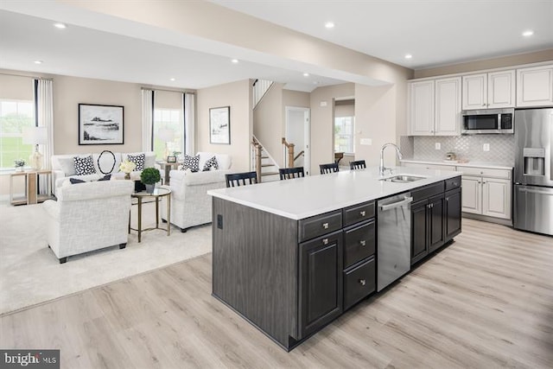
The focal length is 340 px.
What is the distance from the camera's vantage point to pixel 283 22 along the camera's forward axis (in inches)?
154

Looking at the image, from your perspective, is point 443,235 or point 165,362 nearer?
point 165,362

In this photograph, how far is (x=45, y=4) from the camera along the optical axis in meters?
2.49

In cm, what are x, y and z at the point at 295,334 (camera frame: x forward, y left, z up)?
(213, -12, -95)

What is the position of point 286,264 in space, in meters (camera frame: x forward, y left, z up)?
(2.16, -0.06, -0.52)

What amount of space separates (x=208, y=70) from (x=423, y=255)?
18.4 ft

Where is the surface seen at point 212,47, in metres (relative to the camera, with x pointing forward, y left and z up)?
(3.66, 0.70, 1.49)

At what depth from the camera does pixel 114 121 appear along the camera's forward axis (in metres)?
8.49

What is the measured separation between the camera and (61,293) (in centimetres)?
297

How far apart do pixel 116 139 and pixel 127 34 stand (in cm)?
604

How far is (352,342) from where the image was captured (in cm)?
228

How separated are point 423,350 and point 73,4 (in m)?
3.48

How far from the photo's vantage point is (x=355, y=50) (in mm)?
5160

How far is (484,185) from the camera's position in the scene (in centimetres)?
536

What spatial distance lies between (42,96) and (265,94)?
5329 mm

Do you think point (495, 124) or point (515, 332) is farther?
point (495, 124)

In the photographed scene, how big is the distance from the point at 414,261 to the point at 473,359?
4.33 ft

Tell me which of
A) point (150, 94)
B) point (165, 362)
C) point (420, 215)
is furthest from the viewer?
point (150, 94)

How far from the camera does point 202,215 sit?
5.06m

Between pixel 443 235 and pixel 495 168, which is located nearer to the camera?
pixel 443 235

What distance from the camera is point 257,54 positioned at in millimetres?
3938

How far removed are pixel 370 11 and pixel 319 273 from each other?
2.93 meters

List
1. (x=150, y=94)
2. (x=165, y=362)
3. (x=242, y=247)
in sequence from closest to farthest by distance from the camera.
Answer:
(x=165, y=362) < (x=242, y=247) < (x=150, y=94)
